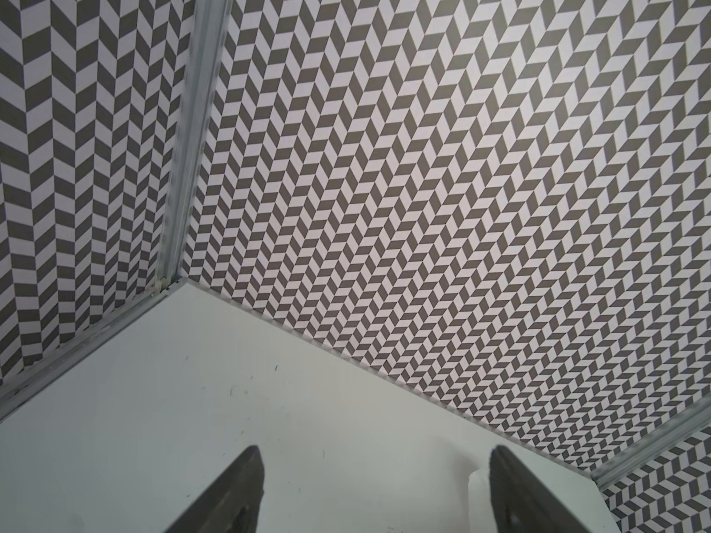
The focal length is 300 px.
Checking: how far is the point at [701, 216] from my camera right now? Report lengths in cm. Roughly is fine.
I'd estimate 49 centimetres.
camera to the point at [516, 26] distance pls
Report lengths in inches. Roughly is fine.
Roughly 17 inches from the viewpoint.
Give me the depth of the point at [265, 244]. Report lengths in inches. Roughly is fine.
Close to 24 inches.
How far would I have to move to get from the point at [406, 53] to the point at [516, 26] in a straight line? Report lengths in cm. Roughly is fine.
Approximately 15 centimetres.
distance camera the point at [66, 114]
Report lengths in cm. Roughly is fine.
Estimated at 35 centimetres.
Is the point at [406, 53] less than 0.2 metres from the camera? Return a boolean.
false
